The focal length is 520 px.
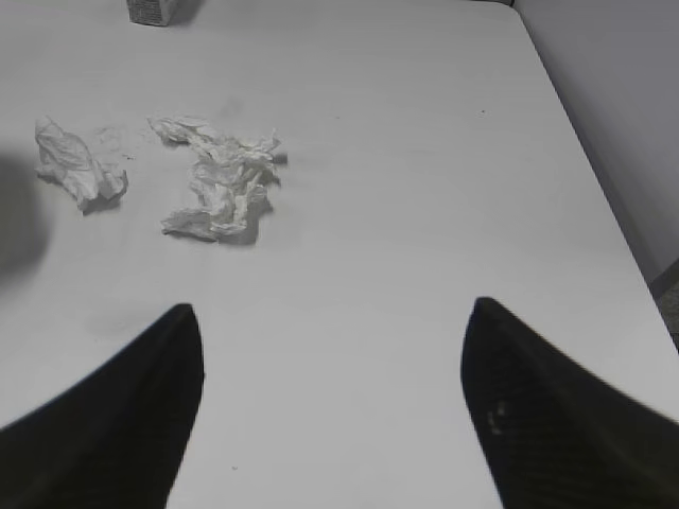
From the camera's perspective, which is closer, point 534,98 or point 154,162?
point 154,162

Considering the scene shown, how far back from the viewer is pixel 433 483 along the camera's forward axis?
281 mm

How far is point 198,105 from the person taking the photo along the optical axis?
467mm

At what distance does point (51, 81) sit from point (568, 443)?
52.0 centimetres

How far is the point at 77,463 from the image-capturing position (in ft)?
0.21

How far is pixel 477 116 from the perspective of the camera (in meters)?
0.49

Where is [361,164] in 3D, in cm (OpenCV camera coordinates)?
(1.6, -5.9, 43.5)

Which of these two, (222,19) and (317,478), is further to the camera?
(222,19)

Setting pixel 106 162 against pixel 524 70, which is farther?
pixel 524 70

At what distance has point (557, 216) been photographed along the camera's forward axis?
415 mm

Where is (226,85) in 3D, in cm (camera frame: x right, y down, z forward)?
(-10.8, -14.0, 48.8)

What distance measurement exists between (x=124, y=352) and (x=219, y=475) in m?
0.21

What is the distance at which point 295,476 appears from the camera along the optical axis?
0.912 feet

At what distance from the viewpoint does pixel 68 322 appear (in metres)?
0.32

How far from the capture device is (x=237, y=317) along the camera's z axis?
33.5 centimetres

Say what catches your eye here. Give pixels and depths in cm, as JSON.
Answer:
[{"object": "waste paper", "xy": [216, 180], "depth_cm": 39.3}]

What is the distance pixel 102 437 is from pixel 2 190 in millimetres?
386

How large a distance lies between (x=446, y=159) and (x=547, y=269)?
0.13 meters
